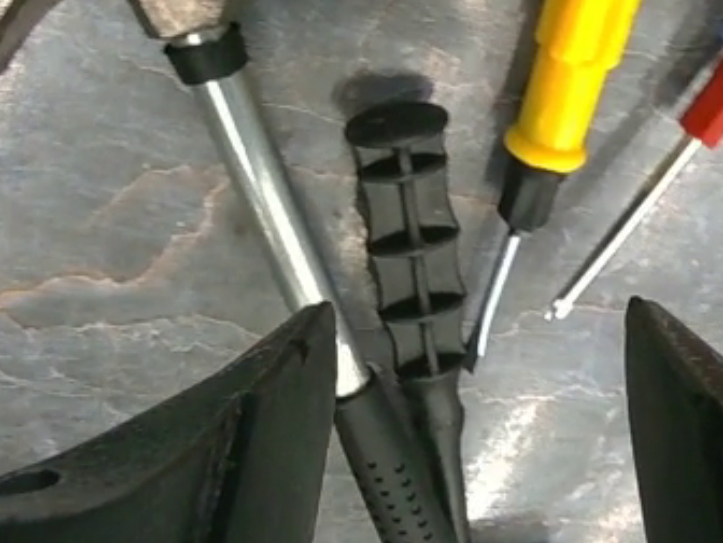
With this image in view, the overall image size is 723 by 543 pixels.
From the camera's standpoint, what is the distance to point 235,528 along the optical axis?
3.77 inches

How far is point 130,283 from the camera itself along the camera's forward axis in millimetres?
213

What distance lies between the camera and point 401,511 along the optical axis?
9.22 inches

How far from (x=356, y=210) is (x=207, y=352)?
0.183 ft

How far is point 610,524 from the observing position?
0.299 m

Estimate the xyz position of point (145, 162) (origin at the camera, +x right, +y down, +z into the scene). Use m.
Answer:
(-0.047, -0.024, 0.195)

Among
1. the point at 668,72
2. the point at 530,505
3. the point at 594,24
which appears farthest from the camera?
the point at 530,505

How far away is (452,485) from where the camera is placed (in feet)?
0.811

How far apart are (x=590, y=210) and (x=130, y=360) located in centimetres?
12.5

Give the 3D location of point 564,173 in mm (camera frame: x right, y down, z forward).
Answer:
(48, -23, 193)

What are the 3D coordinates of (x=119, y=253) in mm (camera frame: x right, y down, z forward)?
(-56, -5, 208)

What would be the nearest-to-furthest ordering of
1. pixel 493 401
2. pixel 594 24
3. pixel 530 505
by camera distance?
pixel 594 24 < pixel 493 401 < pixel 530 505

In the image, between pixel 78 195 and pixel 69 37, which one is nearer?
pixel 69 37

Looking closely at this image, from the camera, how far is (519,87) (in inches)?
7.66

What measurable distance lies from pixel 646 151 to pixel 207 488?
15.9 cm

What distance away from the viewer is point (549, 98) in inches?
7.09

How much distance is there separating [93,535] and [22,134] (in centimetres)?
14.3

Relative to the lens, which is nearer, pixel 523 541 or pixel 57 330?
pixel 57 330

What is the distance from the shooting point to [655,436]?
0.118 meters

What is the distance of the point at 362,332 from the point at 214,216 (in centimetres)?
5.2

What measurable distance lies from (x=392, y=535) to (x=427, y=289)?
7.7 cm

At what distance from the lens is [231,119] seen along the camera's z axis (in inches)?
7.00

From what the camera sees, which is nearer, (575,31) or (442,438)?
(575,31)
